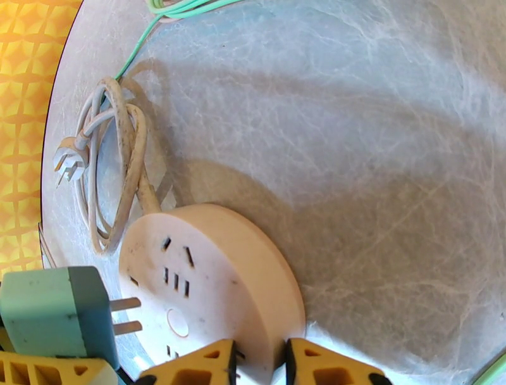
From the camera's view, to catch the plug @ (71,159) before it topples sideways into the beige adaptor, put the support on its right or left side?
a) left b) right
Answer:
b
If the arm adds an item to the left end of the row formed by the plug and the beige adaptor, which one does it go next to, the plug or the beige adaptor?
a) the plug b) the beige adaptor
Answer:
a
When rendering a z-buffer whose values increase with distance from the camera, which has the larger value, the beige adaptor or the plug?
a) the plug b) the beige adaptor
Answer:
a
